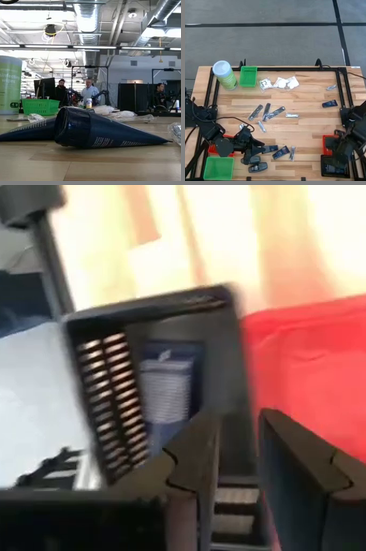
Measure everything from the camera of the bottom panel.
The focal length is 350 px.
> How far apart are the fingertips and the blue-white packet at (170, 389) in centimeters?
approx 13 cm
